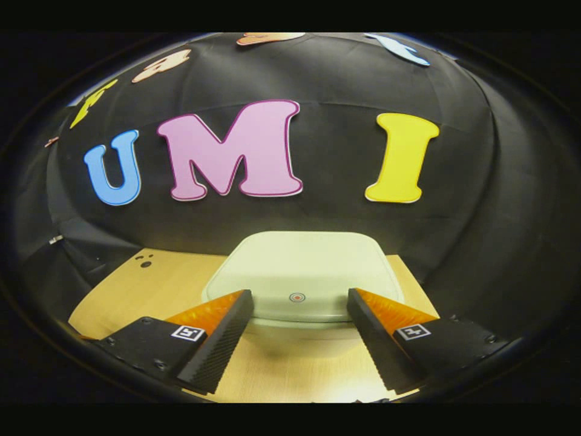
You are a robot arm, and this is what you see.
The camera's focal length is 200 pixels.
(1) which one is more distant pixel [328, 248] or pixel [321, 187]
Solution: Pixel [321, 187].
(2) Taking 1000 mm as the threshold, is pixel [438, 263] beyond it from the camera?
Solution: Nope.
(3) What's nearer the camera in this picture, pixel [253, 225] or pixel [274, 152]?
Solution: Pixel [274, 152].
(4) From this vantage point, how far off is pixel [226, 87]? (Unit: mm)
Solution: Roughly 325 mm.
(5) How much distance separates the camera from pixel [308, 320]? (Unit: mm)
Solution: Roughly 149 mm.
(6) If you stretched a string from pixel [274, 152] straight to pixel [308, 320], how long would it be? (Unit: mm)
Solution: Roughly 387 mm.
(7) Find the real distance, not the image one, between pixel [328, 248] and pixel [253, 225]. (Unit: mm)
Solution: Roughly 336 mm.
